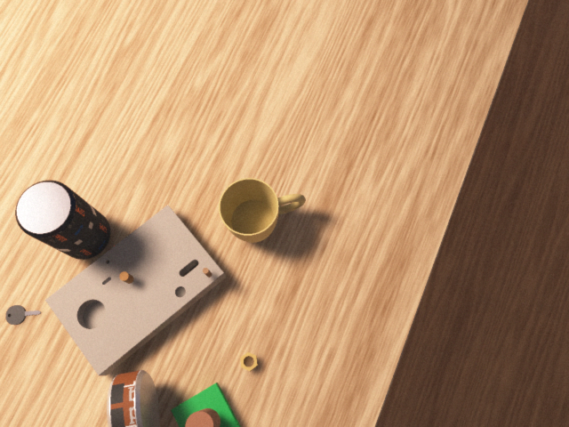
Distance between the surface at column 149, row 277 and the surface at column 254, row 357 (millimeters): 159
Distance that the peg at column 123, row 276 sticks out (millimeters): 22
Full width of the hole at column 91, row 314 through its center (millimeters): 35
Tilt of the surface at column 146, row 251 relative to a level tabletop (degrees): 0
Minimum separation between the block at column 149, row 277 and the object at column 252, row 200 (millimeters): 38
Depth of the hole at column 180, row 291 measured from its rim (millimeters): 9
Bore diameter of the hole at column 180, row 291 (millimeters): 13
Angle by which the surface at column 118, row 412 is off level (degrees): 4
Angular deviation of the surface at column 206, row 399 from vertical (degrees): 90
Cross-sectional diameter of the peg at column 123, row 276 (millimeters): 11
